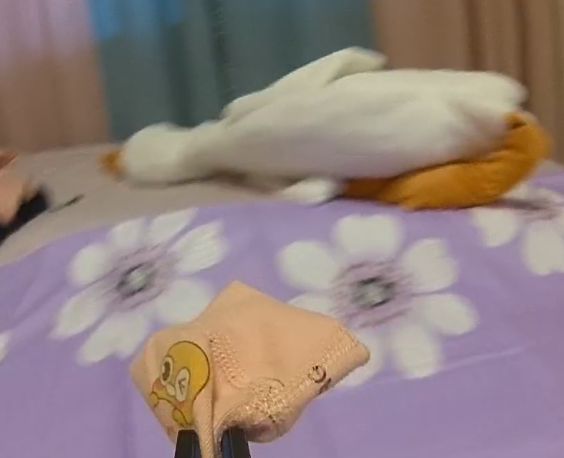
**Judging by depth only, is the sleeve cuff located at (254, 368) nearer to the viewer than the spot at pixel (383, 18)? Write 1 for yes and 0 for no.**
1

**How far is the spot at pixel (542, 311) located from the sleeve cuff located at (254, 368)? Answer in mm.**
Estimated: 475 mm.

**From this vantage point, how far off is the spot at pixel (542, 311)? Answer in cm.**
Approximately 45.5 cm.

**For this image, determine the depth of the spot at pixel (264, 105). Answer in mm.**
Estimated at 648 mm.

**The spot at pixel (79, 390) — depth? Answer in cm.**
Its depth is about 39.0 cm.

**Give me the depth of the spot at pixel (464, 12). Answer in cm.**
About 119.4 cm.

